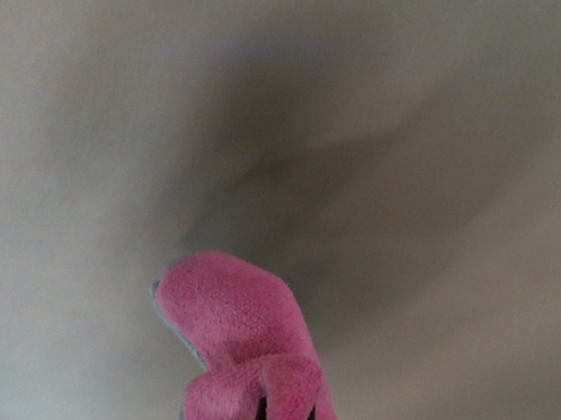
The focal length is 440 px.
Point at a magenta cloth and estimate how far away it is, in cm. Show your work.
Pixel: (236, 314)
Edge pixels: (182, 415), (317, 357)
Apparent span = √((317 - 182)² + (415 - 357)²) = 147 px
Physical span ≈ 5.7 cm
Depth = focal length × physical span / apparent span = 440 × 5.7 / 147 = 17.1 cm
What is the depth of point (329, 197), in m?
0.250
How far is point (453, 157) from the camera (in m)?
0.233
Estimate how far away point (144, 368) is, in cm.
37.4
